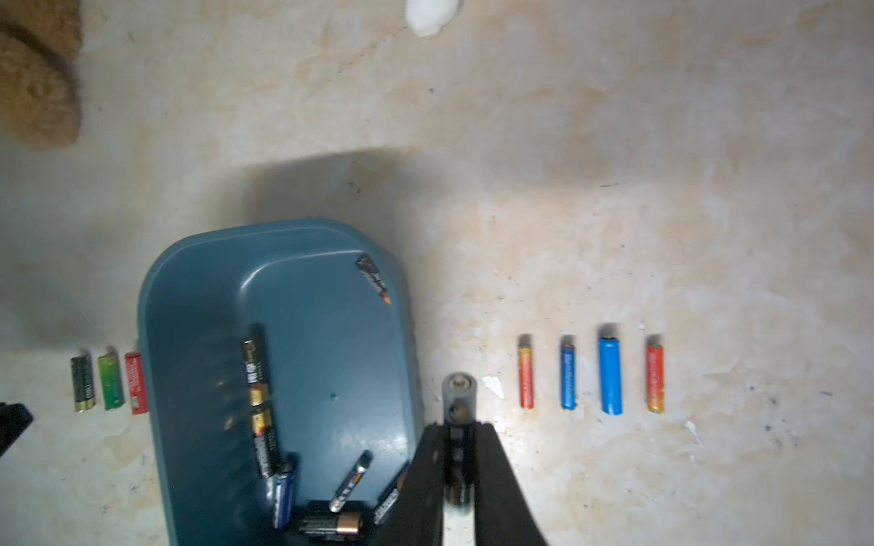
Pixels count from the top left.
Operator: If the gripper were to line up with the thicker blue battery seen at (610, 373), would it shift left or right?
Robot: The answer is right.
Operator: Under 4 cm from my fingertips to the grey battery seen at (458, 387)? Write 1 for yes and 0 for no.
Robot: 1
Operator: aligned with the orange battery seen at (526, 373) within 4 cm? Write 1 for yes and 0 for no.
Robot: 0
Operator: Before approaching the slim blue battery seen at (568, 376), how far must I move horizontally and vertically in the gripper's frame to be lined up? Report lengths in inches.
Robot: To center the slim blue battery seen at (568, 376) on the tool axis, the gripper moves 3.4 in to the right and 2.8 in down.
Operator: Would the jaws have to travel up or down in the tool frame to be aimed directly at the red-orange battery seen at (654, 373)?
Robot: To aim directly at the red-orange battery seen at (654, 373), the end effector must shift, in its own frame, down.
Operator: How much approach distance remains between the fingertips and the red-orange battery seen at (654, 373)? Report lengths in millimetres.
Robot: Roughly 98 mm.
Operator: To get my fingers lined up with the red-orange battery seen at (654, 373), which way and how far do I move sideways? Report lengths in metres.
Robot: It comes to 0.143 m to the right.
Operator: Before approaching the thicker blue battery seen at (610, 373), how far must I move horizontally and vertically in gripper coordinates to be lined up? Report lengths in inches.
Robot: It's 4.4 in to the right and 2.6 in down.
